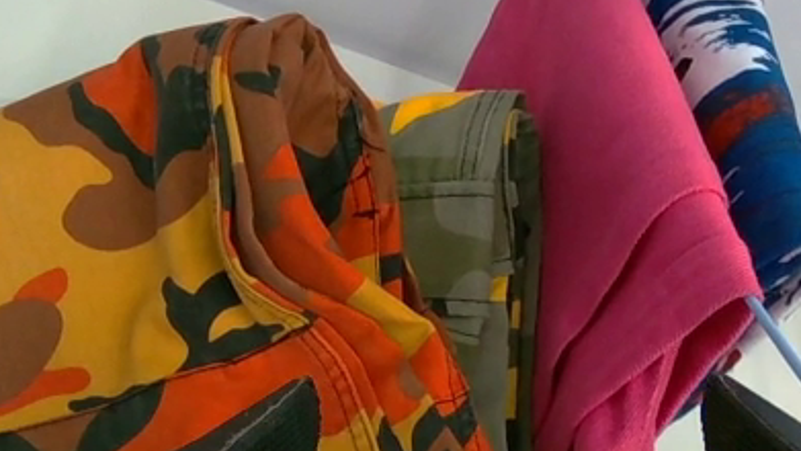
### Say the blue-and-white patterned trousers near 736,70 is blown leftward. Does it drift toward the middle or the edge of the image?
the middle

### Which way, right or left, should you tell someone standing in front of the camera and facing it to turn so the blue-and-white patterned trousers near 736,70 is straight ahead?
left

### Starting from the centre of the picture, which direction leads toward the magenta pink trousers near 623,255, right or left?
right

